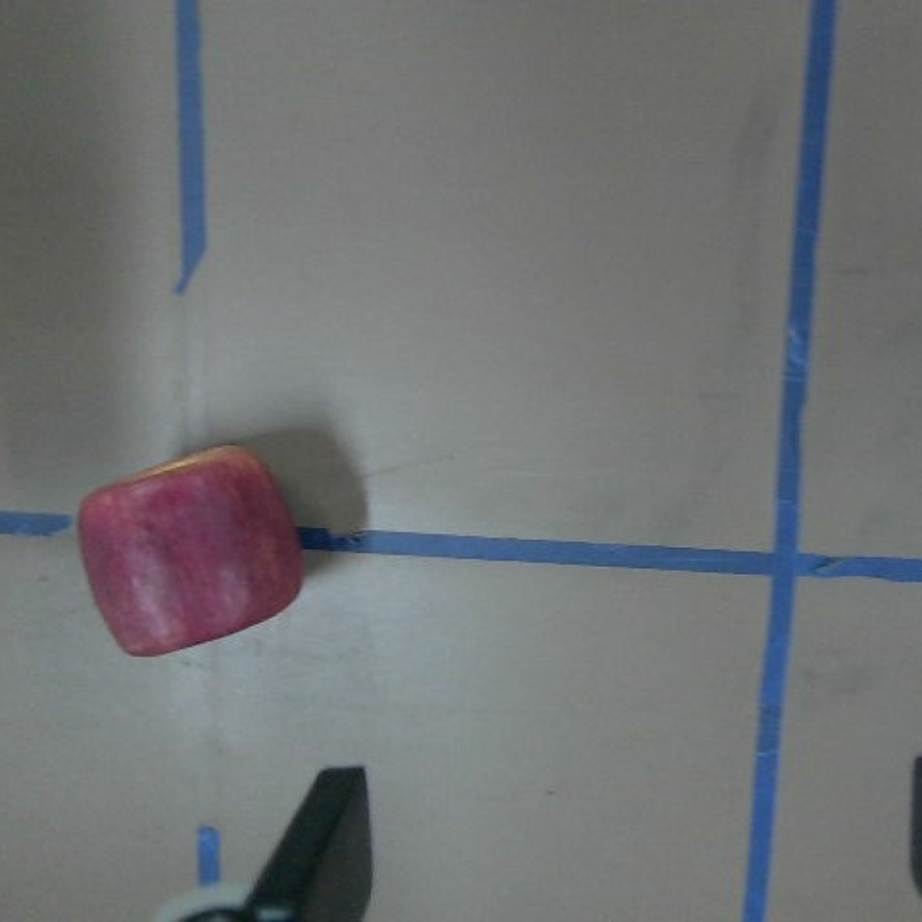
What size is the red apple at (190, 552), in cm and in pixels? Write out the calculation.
Real span ≈ 6.5 cm
Edge pixels: (161, 465), (218, 636)
Span in the image = sqrt((218 - 161)^2 + (636 - 465)^2) = 180 px
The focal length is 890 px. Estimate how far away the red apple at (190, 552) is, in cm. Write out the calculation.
Depth = focal length * real span / span in the image = 890 * 6.5 / 180 = 32.1 cm
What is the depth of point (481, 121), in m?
0.344
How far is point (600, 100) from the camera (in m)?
0.341
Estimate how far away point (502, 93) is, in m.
0.342
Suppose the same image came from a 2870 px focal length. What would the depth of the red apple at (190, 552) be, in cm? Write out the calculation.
Depth = focal length * real span / span in the image = 2870 * 6.5 / 180 = 103.6 cm
